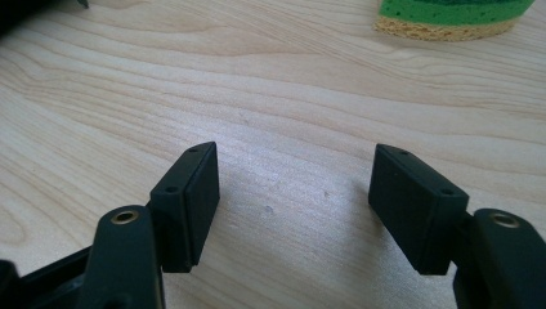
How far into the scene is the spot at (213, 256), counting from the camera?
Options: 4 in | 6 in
4 in
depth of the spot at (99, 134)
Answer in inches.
5 in.
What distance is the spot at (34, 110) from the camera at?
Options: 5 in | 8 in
5 in
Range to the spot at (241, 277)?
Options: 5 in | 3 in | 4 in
4 in
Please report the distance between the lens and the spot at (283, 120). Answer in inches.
5 in.
